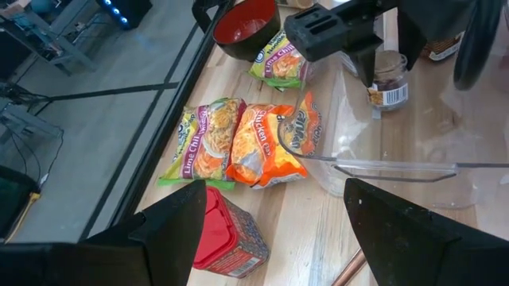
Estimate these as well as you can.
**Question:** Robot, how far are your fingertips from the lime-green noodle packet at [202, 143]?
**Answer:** 24.5 cm

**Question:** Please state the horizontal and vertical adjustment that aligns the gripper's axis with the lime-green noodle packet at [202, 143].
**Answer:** left by 8.2 cm; down by 5.8 cm

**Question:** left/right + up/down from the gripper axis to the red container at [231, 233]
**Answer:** left by 3.1 cm; down by 8.7 cm

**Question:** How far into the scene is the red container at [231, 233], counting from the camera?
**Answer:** 21.4 cm

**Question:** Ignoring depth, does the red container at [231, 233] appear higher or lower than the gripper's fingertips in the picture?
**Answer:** lower

